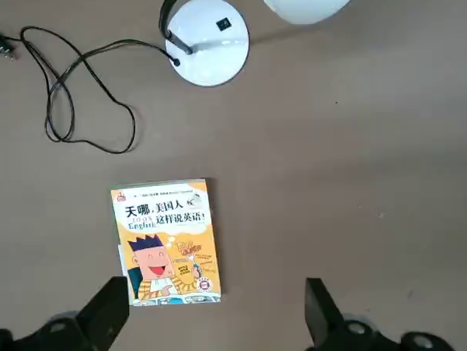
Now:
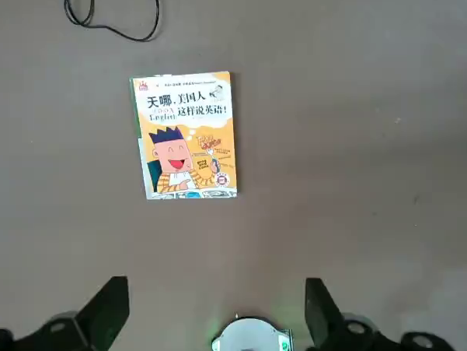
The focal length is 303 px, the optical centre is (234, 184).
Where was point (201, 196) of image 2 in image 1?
[184, 302]
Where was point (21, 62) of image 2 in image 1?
[3, 176]
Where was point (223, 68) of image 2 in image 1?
[200, 175]
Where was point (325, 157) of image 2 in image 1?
[311, 257]
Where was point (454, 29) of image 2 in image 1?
[425, 131]
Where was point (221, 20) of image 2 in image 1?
[196, 131]
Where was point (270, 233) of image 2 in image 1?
[259, 335]
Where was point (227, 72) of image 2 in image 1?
[203, 182]
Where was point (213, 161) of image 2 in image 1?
[194, 266]
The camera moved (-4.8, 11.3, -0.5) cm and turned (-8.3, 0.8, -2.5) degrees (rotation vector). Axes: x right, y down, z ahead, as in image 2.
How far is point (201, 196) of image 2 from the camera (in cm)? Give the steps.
In image 1: (184, 302)
Lens distortion: small
Without the rotation = (184, 302) rotated by (8.3, -0.8, 2.5) degrees = (178, 252)
Shift in y = 252 - 196 = 56 px
Pixels from centre = 252 - 184 = 68 px
Depth = (focal length * move down - pixels from centre * move ahead) / shift = (303 * 11.3 - 68 * (-0.5)) / 56 = (3423.9 - (-34)) / 56 = 3457.9 / 56 = 61.7 cm
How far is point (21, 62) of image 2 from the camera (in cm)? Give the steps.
In image 1: (3, 176)
Lens distortion: small
Without the rotation = (3, 176) rotated by (8.3, -0.8, 2.5) degrees = (-6, 121)
Shift in y = 121 - 62 = 59 px
Pixels from centre = 121 - 184 = -63 px
Depth = (focal length * move down - pixels from centre * move ahead) / shift = (303 * 11.3 - (-63) * (-0.5)) / 59 = (3423.9 - 31.5) / 59 = 3392.4 / 59 = 57.5 cm
